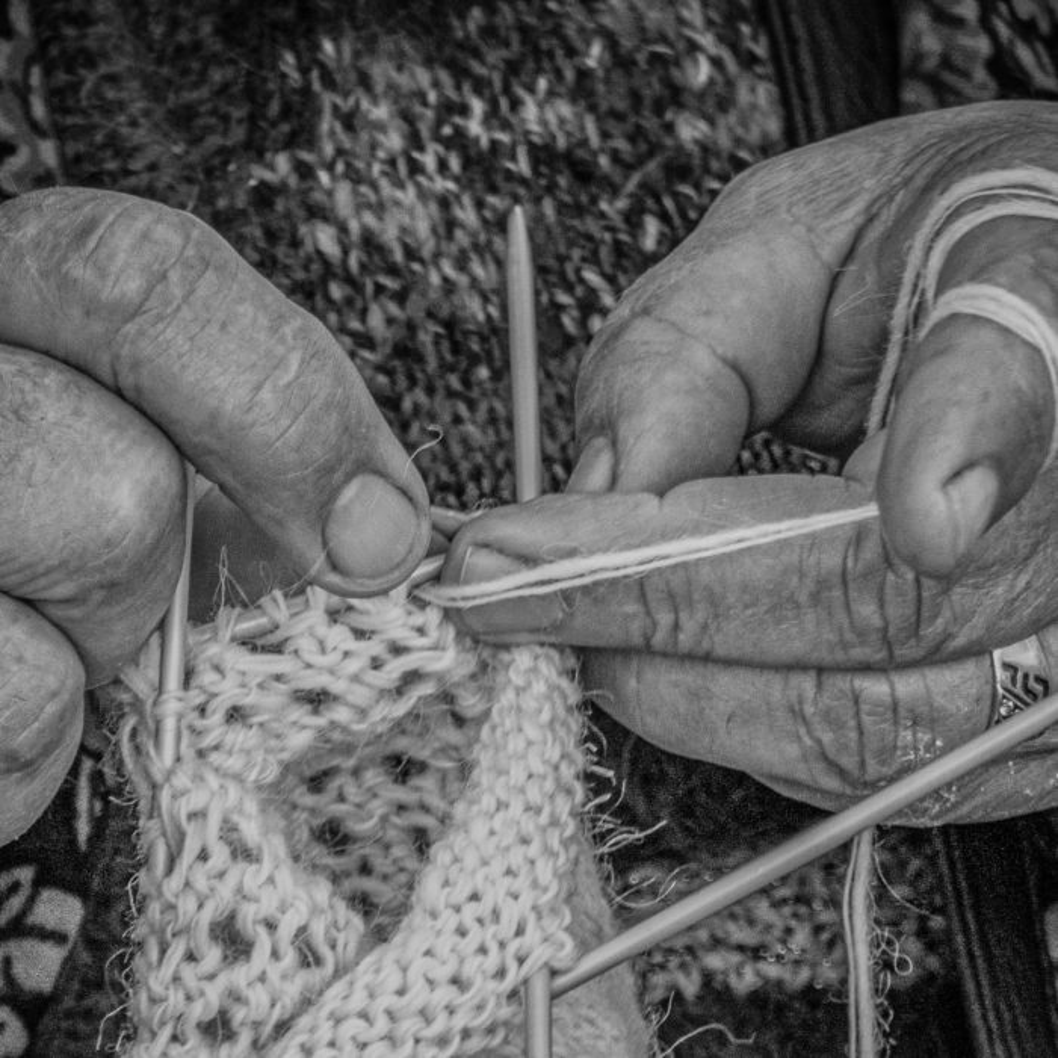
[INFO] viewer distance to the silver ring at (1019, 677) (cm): 25.9
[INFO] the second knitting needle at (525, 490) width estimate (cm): 0.4
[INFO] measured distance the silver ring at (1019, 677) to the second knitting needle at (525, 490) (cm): 7.1
